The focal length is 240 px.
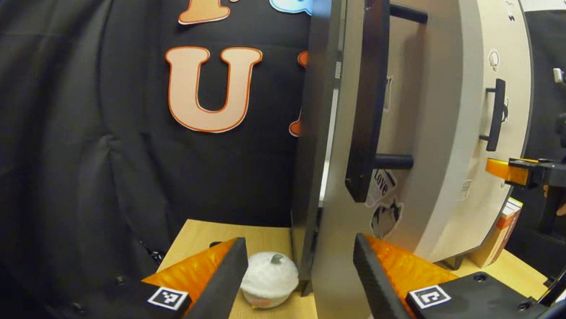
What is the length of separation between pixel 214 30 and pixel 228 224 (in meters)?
0.847

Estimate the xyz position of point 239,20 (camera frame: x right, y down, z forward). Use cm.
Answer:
(-16.5, -54.1, 66.1)

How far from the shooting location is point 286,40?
68.9cm

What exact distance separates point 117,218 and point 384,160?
0.992m

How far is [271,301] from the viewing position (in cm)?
43.3

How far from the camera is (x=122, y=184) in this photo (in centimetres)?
76.7

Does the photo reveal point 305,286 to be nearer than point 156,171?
Yes

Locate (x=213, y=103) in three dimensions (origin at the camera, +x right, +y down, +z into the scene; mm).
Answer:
(-247, -217, 759)

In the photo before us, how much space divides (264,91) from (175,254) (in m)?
0.713

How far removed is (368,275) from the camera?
10.3 cm

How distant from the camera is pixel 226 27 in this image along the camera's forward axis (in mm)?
666

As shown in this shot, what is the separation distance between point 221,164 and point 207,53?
1.491 ft

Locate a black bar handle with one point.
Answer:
(369, 95)

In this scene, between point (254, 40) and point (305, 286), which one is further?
point (254, 40)

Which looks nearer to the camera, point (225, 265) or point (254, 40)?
point (225, 265)

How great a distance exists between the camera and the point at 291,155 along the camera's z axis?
834 millimetres

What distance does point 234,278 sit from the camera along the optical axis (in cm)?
11.7

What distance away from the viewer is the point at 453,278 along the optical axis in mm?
73
